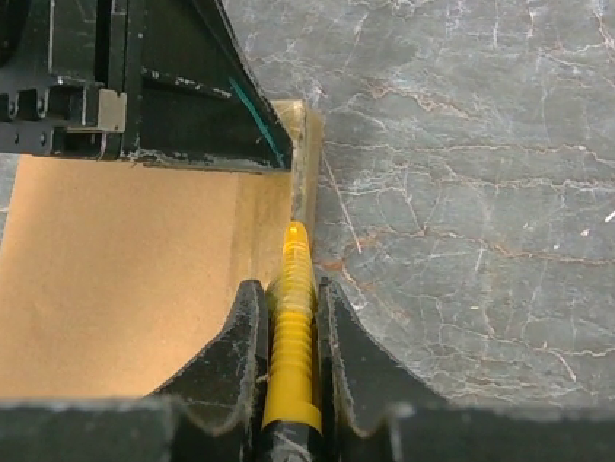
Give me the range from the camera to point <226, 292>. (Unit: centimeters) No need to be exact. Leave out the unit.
22
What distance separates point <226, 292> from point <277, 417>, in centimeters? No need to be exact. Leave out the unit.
13
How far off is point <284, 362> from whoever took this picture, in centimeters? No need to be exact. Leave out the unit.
10
